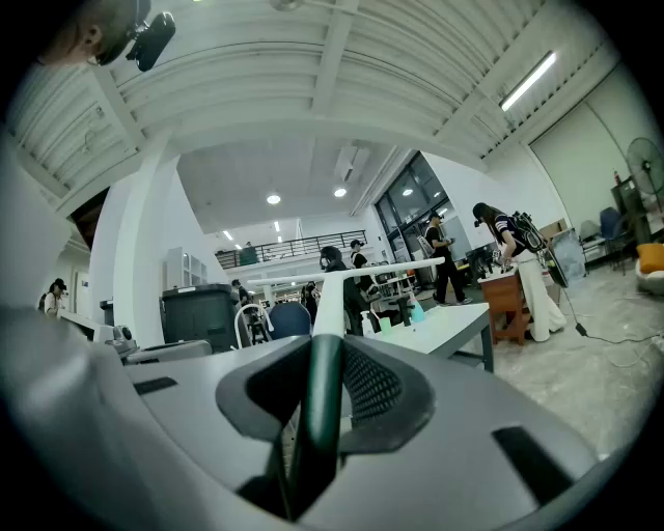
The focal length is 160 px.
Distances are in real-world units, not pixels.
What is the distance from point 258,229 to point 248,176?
237.1 cm

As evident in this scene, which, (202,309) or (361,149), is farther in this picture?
(361,149)

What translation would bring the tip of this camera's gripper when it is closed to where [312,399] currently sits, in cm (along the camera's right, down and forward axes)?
(-0.3, 2.7, -3.2)

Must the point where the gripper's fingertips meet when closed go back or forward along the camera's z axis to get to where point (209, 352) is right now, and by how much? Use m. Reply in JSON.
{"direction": "forward", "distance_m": 0.040}

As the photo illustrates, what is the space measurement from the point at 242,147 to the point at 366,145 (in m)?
3.630

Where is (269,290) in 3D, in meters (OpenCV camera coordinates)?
(-2.290, 1.062, 5.599)

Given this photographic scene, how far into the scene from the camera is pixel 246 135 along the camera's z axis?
1105 mm

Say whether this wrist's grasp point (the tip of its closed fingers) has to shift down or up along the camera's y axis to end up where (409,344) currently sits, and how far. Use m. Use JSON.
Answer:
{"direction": "down", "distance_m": 0.317}

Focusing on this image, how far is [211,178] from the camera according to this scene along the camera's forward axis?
12.473ft

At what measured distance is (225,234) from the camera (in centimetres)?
567.6

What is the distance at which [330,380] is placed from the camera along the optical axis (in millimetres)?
84

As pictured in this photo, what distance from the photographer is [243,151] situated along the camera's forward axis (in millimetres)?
3458

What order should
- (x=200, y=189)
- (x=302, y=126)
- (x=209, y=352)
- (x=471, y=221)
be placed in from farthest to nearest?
(x=200, y=189)
(x=471, y=221)
(x=302, y=126)
(x=209, y=352)

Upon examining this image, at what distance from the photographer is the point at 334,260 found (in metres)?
1.070

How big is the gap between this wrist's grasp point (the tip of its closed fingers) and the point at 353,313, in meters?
1.086

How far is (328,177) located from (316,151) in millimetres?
1197

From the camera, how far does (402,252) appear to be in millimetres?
5694

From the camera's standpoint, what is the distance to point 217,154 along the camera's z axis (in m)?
3.201

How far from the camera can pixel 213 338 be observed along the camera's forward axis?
829 millimetres

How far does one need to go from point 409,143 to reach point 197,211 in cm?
667.0

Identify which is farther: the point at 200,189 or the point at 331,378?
the point at 200,189

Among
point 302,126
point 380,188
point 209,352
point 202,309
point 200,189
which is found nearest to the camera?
point 209,352

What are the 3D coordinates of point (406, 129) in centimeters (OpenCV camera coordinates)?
(93.6, -165.2, 147.8)

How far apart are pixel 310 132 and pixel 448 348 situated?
77.13 inches

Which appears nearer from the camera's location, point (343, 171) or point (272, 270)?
point (343, 171)

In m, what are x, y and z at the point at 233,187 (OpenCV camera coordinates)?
(-3.197, -2.503, 4.433)

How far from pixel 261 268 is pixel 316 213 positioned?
3375 mm
